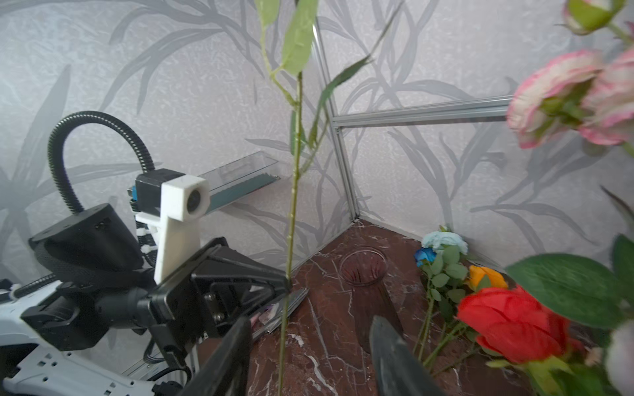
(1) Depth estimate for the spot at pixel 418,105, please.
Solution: The spot at pixel 418,105 sits about 22.9 inches away.
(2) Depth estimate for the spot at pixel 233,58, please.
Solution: The spot at pixel 233,58 sits about 25.3 inches away.
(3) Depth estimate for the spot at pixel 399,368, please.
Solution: The spot at pixel 399,368 sits about 2.6 inches away.
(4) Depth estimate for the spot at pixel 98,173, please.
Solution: The spot at pixel 98,173 sits about 21.3 inches away.
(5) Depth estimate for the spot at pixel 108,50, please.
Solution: The spot at pixel 108,50 sits about 19.9 inches away.
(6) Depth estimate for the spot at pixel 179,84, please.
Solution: The spot at pixel 179,84 sits about 23.2 inches away.
